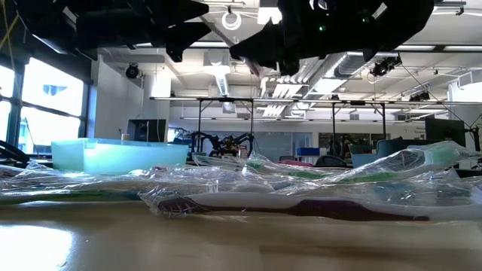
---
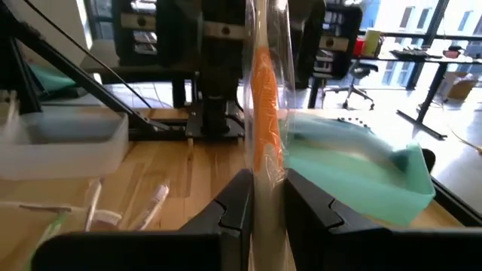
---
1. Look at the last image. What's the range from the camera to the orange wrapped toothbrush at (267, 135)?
About 4 inches.
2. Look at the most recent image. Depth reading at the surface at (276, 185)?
That's 3 inches.
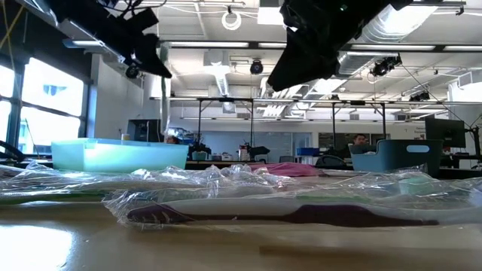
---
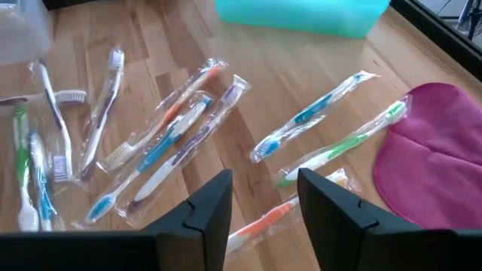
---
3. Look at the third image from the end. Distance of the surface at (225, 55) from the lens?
Its depth is about 8 inches.
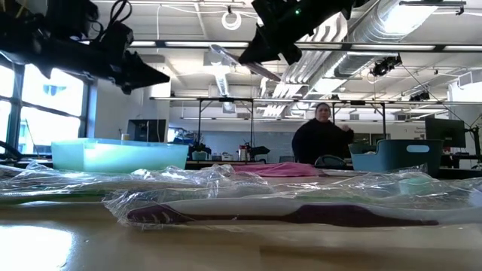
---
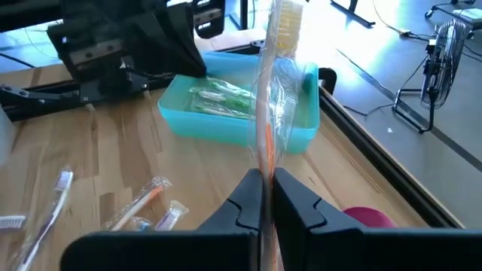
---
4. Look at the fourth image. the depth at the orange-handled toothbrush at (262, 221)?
I'd estimate 9 inches.
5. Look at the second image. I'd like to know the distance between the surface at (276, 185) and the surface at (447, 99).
It comes to 188 inches.
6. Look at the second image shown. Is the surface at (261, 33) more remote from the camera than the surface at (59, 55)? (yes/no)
no
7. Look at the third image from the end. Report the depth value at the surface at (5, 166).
Around 11 inches.
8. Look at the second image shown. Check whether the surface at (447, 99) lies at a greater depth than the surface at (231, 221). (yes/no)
yes
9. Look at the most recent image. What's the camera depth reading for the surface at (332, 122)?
The camera is 18 inches from the surface at (332, 122).
